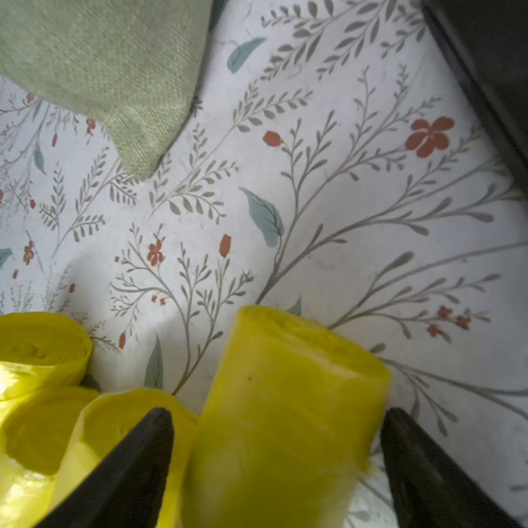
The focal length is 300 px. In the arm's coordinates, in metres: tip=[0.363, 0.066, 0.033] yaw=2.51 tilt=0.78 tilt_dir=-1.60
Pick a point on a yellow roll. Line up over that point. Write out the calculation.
Yellow roll: at (282, 401)
Where the gripper would land: (277, 426)
Gap right in the image ≈ 0.011 m
Gap up in the image ≈ 0.013 m
Image right, in the arm's axes = (cos(yaw), sin(yaw)) = (cos(2.51), sin(2.51)) = (-0.807, 0.590)
Image up, in the arm's axes = (-sin(yaw), cos(yaw)) = (-0.590, -0.807)
Move = gap right × image right + gap up × image up = 0.011 × (-0.807, 0.590) + 0.013 × (-0.590, -0.807) = (-0.017, -0.004) m
Goal = tip + move = (0.363, 0.066) + (-0.017, -0.004) = (0.346, 0.062) m
Length of the move = √((-0.017)² + (-0.004)²) = 0.017 m
Lined up already (within 0.02 m)? 0.017 < 0.02, so yes
